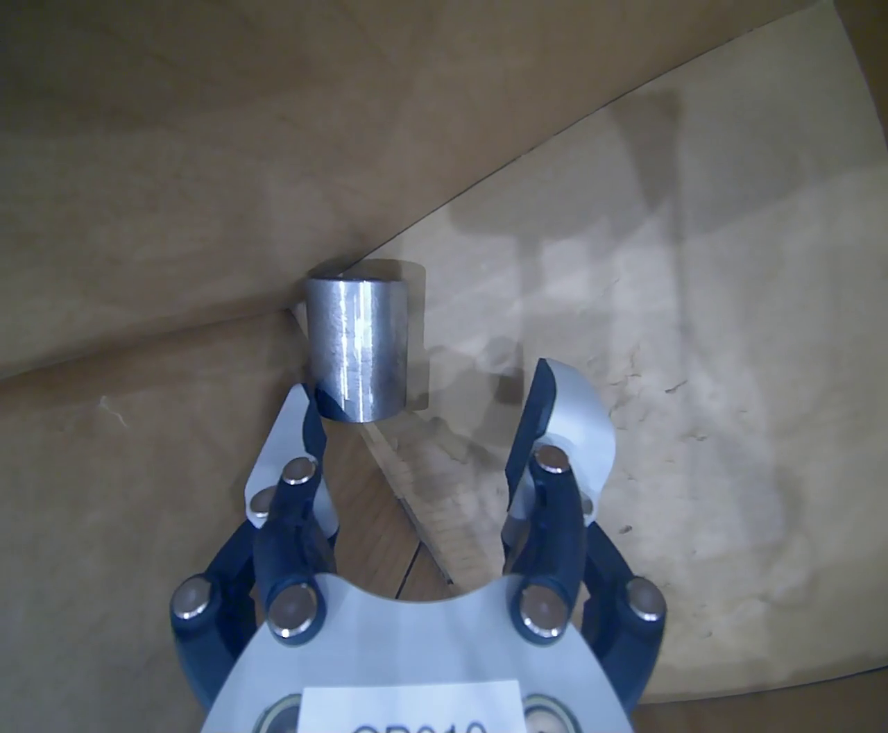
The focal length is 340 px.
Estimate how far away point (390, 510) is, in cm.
17.9
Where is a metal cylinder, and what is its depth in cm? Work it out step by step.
Pixel: (356, 316)
Endpoints: (356, 277), (356, 422)
Apparent size = 422 - 277 = 145 px
Physical size: about 5.7 cm
Depth = focal length * physical size / apparent size = 340 * 5.7 / 145 = 13.4 cm
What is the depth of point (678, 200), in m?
0.111
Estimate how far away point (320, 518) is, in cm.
8.5
